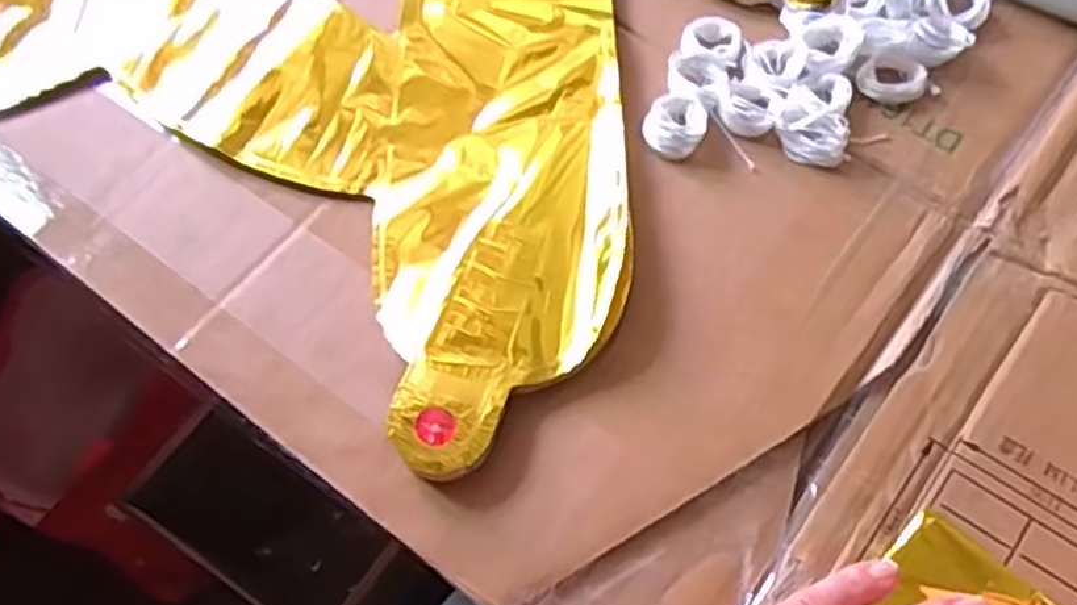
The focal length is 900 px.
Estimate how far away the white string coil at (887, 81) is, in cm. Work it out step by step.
Opposite edges: (854, 78), (929, 78)
Physical size ~ 3.4 cm
Apparent size = 929 - 854 = 75 px
Depth = focal length * physical size / apparent size = 900 * 3.4 / 75 = 40.8 cm
